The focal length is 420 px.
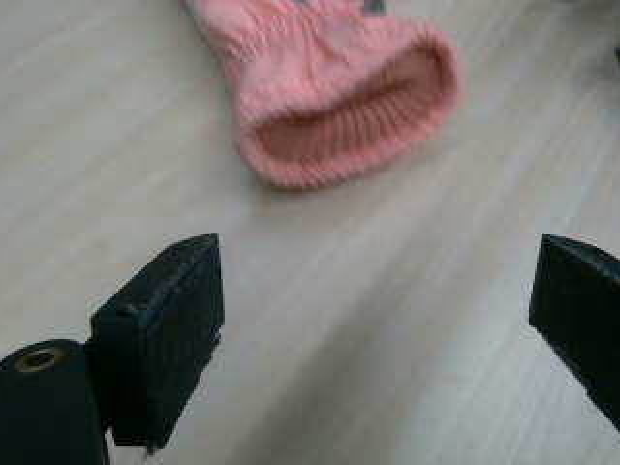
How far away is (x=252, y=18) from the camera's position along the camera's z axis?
0.178 m

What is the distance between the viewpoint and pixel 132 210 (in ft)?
0.599

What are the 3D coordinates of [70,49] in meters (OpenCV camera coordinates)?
(-0.121, -0.093, 0.221)

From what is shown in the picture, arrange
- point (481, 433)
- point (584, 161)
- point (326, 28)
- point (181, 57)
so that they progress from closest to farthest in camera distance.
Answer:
point (481, 433)
point (326, 28)
point (584, 161)
point (181, 57)

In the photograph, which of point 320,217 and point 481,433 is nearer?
point 481,433

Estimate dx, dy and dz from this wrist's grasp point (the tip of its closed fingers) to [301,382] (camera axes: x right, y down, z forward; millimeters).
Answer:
(-22, 49, 43)

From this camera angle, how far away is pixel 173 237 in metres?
0.178

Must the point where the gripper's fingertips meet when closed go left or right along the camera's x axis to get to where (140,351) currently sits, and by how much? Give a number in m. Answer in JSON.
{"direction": "left", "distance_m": 0.045}

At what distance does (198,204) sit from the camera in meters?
0.184

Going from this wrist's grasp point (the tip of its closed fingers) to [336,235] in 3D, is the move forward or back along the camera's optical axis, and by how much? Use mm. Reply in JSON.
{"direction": "forward", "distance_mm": 68}

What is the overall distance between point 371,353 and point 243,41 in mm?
137

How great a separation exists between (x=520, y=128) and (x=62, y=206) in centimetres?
21.6

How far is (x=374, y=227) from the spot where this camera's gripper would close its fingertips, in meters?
0.071

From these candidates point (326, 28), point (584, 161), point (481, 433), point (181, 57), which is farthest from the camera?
point (181, 57)

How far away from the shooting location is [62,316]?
0.163m

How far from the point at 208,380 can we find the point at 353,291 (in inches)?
2.50

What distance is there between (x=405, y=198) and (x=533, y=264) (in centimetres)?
6.2

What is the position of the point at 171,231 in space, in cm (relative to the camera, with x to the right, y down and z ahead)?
(-5.7, 0.0, 17.9)

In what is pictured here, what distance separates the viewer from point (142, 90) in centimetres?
21.1

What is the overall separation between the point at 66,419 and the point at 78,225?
0.473 ft

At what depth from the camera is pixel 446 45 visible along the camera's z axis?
15.9 cm

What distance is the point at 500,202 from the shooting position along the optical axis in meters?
0.187

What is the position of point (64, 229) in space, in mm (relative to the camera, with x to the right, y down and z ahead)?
(-100, -1, 178)

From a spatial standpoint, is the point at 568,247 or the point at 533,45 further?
the point at 533,45

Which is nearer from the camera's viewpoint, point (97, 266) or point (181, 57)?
point (97, 266)

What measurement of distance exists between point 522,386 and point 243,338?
10.8cm

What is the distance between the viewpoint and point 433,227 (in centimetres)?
18.1
